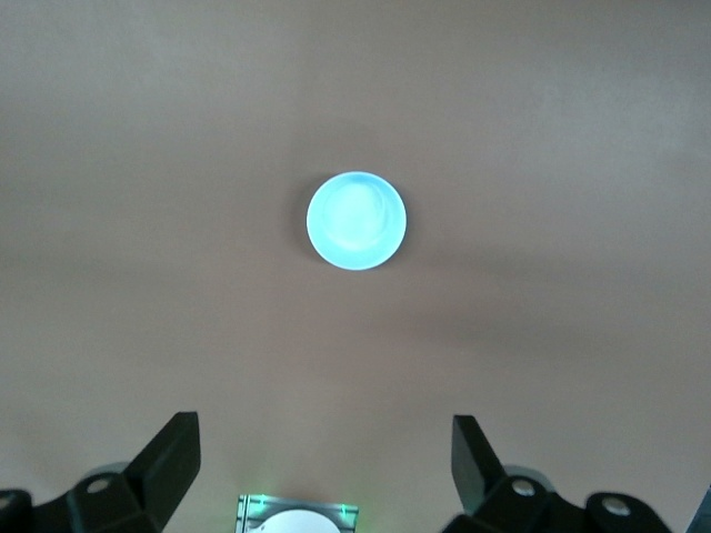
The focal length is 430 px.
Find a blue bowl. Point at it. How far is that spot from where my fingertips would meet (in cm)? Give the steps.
Where the fingertips would meet: pixel (330, 424), depth ≈ 16.4 cm
Blue bowl: pixel (356, 219), depth ≈ 55.8 cm
Forward = object depth - fingertip depth = 55.8 - 16.4 = 39.4 cm
Right of the fingertips ≈ 0.8 cm
Down from the fingertips ≈ -12.3 cm
Straight-line distance = √(forward² + right² + down²) = √(39.4² + 0.8² + (-12.3)²) = 41.3 cm
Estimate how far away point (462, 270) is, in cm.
58.5
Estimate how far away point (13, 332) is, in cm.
59.1
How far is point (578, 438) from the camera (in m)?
0.671
